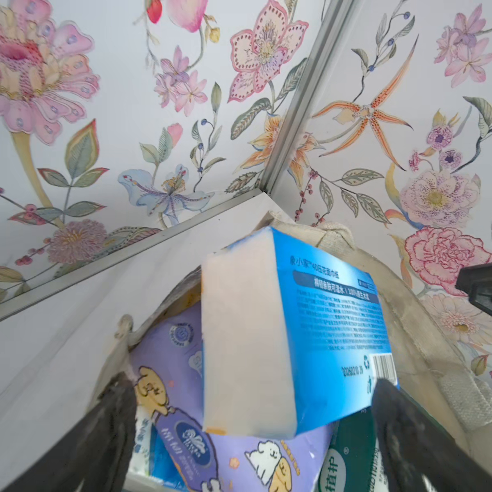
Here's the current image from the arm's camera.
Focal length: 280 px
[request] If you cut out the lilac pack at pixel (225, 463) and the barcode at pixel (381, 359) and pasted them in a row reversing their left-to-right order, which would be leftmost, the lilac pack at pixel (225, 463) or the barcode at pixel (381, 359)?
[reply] the barcode
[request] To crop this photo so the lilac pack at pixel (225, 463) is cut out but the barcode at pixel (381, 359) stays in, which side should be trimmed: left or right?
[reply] left
